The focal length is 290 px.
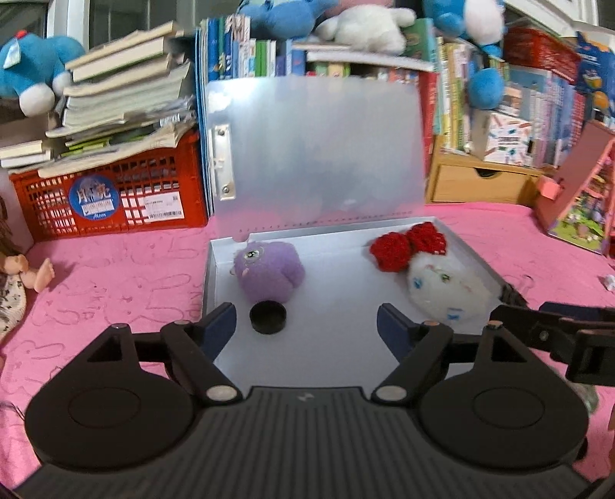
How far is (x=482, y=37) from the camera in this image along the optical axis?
0.370m

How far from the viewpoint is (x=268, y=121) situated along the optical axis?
0.352 m

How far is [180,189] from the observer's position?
0.377 m

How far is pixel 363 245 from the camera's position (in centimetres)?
35.5

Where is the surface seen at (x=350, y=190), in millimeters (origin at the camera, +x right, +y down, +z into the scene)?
(62, -74, 405)

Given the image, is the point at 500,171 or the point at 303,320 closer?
the point at 303,320

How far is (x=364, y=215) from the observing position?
417 millimetres

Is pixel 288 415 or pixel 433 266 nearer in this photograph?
pixel 288 415

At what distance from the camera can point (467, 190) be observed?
46.0 cm

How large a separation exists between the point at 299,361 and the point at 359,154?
294 millimetres

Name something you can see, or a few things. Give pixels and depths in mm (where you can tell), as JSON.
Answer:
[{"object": "cardboard toy house", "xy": [580, 188]}, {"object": "red crate", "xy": [111, 195], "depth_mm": 364}, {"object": "open grey file box", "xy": [331, 337], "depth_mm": 245}, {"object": "red bow", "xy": [427, 238], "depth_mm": 302}, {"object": "purple plush", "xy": [268, 271], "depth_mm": 274}, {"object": "black round cap", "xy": [268, 315], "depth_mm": 251}]

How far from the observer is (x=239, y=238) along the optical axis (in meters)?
0.325

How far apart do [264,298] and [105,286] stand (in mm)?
208

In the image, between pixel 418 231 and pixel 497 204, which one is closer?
pixel 418 231

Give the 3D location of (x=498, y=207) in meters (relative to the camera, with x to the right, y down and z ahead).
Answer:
(0.371, -0.065, 0.464)

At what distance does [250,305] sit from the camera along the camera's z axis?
27.3cm

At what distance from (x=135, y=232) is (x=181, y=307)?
0.666 feet

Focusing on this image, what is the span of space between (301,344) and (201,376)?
183 mm
